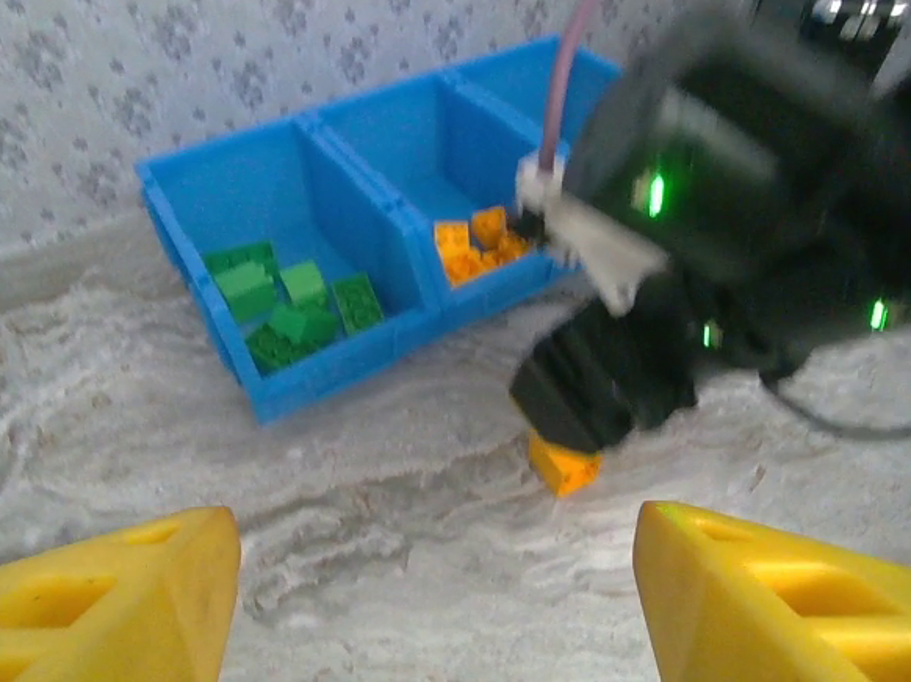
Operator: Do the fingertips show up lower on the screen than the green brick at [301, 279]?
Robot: Yes
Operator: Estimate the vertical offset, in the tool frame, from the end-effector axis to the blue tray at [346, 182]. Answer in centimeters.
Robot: Down by 5.1 centimeters
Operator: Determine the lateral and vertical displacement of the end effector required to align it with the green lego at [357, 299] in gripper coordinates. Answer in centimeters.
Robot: Left by 6.3 centimeters, down by 14.5 centimeters
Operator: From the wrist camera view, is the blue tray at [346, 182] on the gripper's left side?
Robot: Yes
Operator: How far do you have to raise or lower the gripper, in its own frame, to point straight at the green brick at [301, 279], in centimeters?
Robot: Down by 13.2 centimeters
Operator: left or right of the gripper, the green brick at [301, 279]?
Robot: Left
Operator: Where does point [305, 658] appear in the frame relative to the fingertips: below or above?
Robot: Below
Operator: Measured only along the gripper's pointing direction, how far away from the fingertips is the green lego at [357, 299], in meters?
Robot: 0.399 meters
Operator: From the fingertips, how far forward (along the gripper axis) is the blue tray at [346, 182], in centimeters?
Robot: 42.1 centimeters
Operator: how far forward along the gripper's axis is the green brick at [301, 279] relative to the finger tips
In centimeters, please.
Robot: 41.4 centimeters
